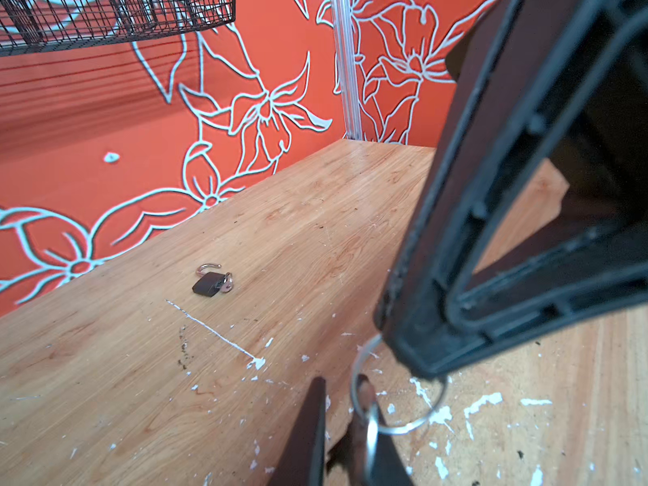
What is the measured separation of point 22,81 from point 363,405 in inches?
21.95

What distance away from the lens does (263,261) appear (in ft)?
1.260

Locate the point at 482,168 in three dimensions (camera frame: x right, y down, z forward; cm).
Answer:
(2.8, -1.2, 4.6)

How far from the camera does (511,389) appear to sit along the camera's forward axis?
19.9 centimetres

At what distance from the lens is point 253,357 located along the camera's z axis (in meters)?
0.267

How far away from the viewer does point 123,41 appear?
39.4 cm

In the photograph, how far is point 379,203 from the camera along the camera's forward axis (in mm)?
446

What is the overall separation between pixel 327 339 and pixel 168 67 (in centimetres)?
50.2

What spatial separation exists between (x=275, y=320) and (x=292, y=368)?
5.9 cm

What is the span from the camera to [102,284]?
0.413 meters

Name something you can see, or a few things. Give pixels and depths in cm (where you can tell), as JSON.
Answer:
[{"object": "thin steel key ring", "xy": [412, 424]}, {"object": "small dark padlock", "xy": [207, 284], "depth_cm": 35.1}]

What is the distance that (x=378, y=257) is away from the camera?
0.342 meters

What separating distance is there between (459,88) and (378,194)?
41.8cm

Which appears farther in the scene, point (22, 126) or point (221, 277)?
point (22, 126)

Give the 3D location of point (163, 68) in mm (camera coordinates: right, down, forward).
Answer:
(-272, -277, 467)

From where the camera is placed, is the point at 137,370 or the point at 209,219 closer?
the point at 137,370

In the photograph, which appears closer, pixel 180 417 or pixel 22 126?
pixel 180 417

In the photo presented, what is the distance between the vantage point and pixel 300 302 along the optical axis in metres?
0.310
